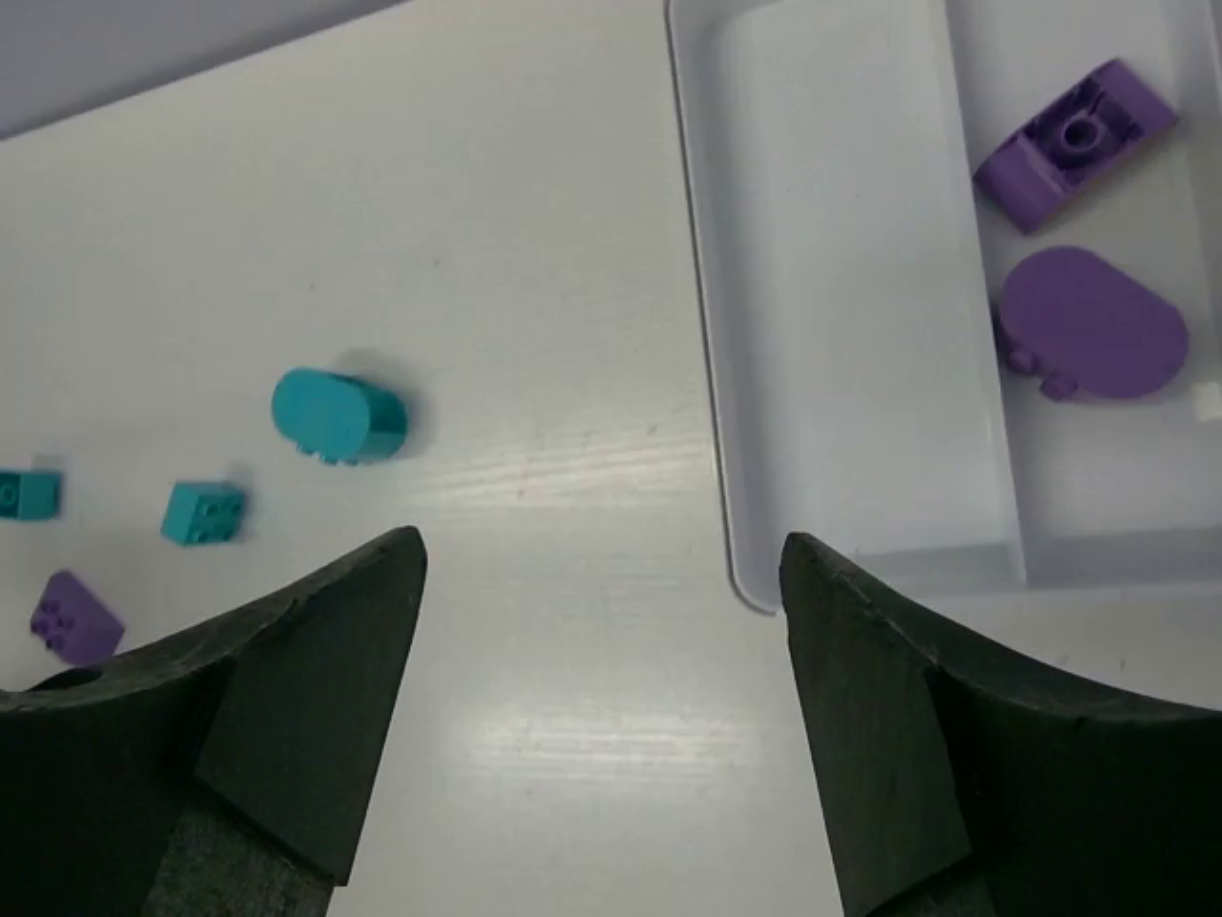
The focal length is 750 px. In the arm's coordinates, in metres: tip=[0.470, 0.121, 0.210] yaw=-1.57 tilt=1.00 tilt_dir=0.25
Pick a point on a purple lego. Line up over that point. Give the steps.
Purple lego: at (1110, 113)
Where the gripper would land: (772, 528)
Error right in the image: about 0.129 m
Error up in the image: about 0.151 m
Image right, in the arm's axes = (cos(yaw), sin(yaw)) = (cos(-1.57), sin(-1.57)) = (0.001, -1.000)
Image up, in the arm's axes = (-sin(yaw), cos(yaw)) = (1.000, 0.001)
Move = error right * image right + error up * image up = 0.129 * (0.001, -1.000) + 0.151 * (1.000, 0.001) = (0.151, -0.129) m
Goal = tip + move = (0.470, 0.121) + (0.151, -0.129) = (0.621, -0.008) m
Distance to move = sqrt(0.151^2 + (-0.129)^2) = 0.199 m
Lined up to begin with (within 0.02 m)? 0.199 >= 0.02, so no
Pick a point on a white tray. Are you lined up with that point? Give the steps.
White tray: at (842, 119)
Where the gripper would land: (772, 528)
Error right in the image: about 0.034 m
Error up in the image: about 0.174 m
Image right, in the arm's axes = (cos(yaw), sin(yaw)) = (cos(-1.57), sin(-1.57)) = (0.001, -1.000)
Image up, in the arm's axes = (-sin(yaw), cos(yaw)) = (1.000, 0.001)
Move = error right * image right + error up * image up = 0.034 * (0.001, -1.000) + 0.174 * (1.000, 0.001) = (0.174, -0.034) m
Goal = tip + move = (0.470, 0.121) + (0.174, -0.034) = (0.644, 0.087) m
Distance to move = sqrt(0.174^2 + (-0.034)^2) = 0.177 m
Lined up (within 0.02 m)? 0.177 >= 0.02, so no
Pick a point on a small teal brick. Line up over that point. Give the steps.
Small teal brick: at (205, 511)
Where the gripper would land: (772, 528)
Error right in the image: about -0.299 m
Error up in the image: about 0.006 m
Image right, in the arm's axes = (cos(yaw), sin(yaw)) = (cos(-1.57), sin(-1.57)) = (0.001, -1.000)
Image up, in the arm's axes = (-sin(yaw), cos(yaw)) = (1.000, 0.001)
Move = error right * image right + error up * image up = -0.299 * (0.001, -1.000) + 0.006 * (1.000, 0.001) = (0.006, 0.299) m
Goal = tip + move = (0.470, 0.121) + (0.006, 0.299) = (0.476, 0.420) m
Distance to move = sqrt(0.006^2 + 0.299^2) = 0.299 m
Lined up to begin with (within 0.02 m)? 0.299 >= 0.02, so no
